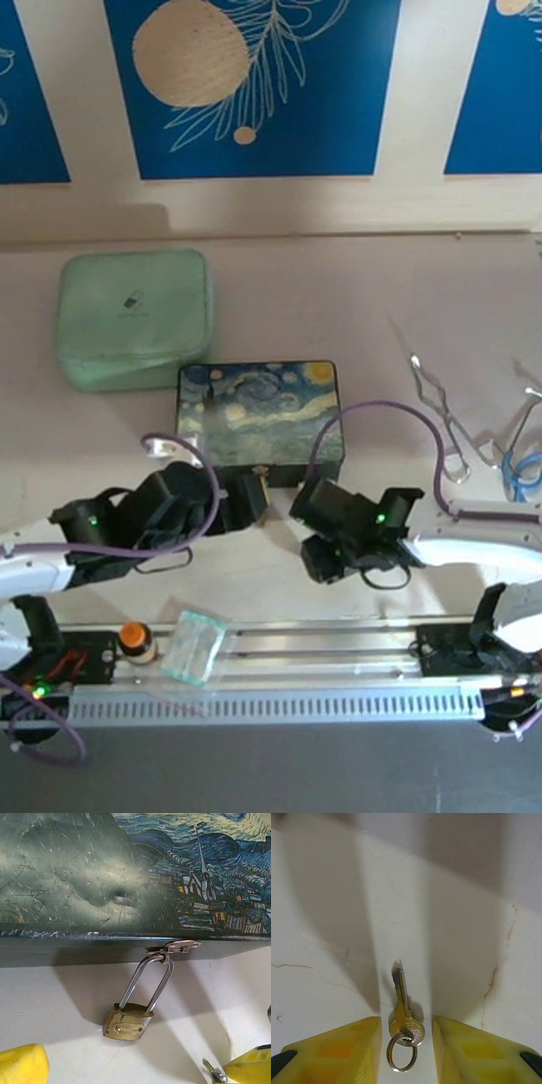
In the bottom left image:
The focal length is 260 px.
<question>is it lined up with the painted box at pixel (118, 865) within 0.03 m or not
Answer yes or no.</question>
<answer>no</answer>
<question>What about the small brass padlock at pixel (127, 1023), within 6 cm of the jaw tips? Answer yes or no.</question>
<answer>no</answer>
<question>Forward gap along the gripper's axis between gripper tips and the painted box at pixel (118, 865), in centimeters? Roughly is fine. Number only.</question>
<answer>6</answer>
